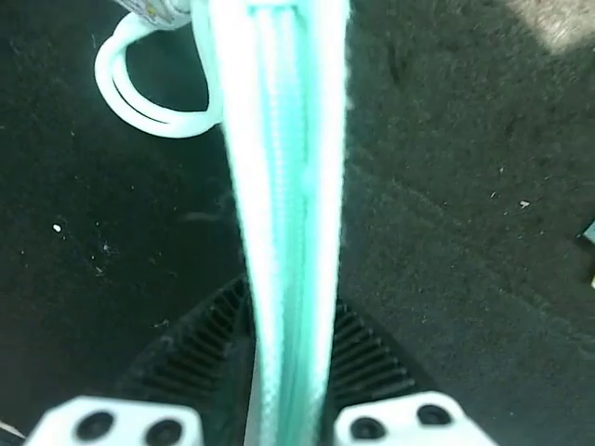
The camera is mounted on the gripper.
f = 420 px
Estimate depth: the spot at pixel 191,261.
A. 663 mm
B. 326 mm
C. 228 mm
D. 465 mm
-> C. 228 mm
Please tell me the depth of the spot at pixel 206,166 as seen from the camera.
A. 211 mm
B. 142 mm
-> A. 211 mm
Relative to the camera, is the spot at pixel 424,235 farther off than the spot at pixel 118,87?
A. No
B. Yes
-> B. Yes
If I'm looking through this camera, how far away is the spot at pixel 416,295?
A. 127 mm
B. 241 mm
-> B. 241 mm
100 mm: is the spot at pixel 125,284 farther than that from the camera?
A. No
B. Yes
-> B. Yes
